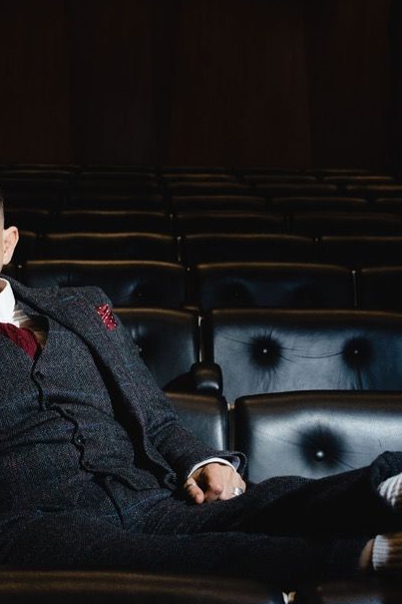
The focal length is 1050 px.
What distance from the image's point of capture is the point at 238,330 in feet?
6.55

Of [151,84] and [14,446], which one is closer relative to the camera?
[14,446]

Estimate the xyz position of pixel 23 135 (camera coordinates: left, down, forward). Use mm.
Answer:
(1546, -1449, 8992)

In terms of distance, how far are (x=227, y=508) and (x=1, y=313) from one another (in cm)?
42

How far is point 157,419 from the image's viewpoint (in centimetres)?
145

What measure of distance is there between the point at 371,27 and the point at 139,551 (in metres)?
7.78

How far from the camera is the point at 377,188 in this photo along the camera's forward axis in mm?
4772

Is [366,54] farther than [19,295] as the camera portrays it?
Yes

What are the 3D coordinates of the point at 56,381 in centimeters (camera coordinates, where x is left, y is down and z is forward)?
(19, 10, 139)

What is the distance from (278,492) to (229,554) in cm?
14

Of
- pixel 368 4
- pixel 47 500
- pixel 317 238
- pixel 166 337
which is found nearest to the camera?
pixel 47 500

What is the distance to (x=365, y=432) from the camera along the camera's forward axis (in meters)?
1.42

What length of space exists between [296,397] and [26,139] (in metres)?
7.87

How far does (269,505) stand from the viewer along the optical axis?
124 cm

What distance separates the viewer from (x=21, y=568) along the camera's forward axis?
34.8 inches

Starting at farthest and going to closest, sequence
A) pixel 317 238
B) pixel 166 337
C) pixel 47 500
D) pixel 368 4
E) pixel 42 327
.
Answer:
1. pixel 368 4
2. pixel 317 238
3. pixel 166 337
4. pixel 42 327
5. pixel 47 500

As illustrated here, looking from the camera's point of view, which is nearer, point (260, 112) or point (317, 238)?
point (317, 238)

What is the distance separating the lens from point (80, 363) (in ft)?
4.69

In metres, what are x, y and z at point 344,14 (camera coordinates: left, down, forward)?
(-1.19, -2.38, 8.56)

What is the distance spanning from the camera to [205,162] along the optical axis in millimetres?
9058

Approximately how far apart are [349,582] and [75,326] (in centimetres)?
66

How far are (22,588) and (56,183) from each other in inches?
148

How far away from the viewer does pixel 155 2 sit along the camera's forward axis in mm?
8857
